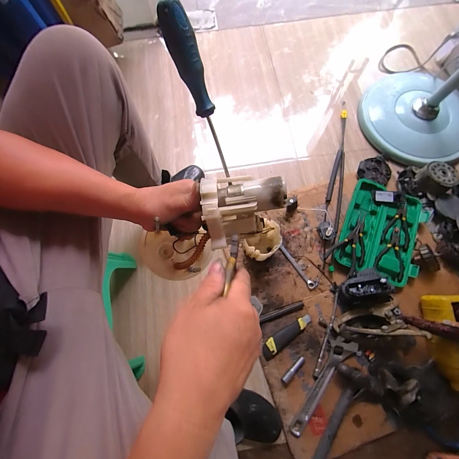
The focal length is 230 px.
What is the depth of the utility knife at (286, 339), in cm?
65.0
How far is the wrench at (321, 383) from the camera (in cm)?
61.4
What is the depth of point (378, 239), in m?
0.706
